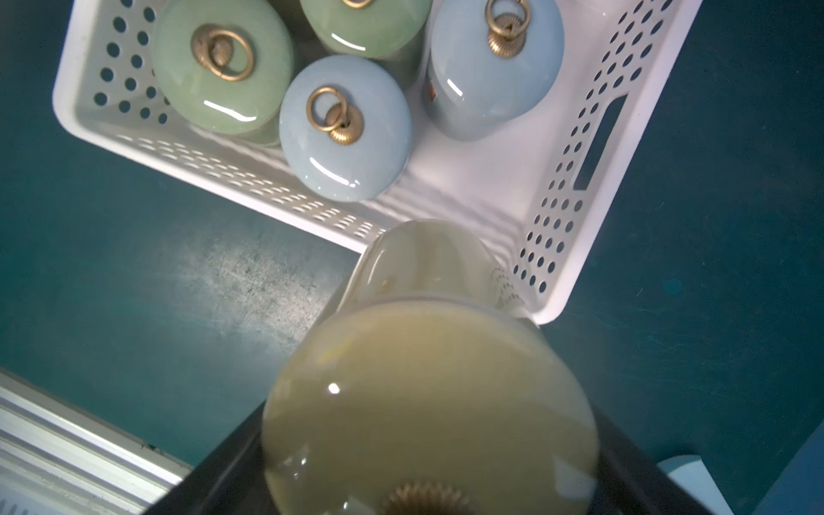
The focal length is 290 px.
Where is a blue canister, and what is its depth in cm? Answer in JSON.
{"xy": [344, 110], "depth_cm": 16.0}
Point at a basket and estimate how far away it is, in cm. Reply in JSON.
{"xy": [528, 185], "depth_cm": 27.1}
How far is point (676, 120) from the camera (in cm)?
26.8
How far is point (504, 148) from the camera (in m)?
0.265
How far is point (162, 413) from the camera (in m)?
0.288
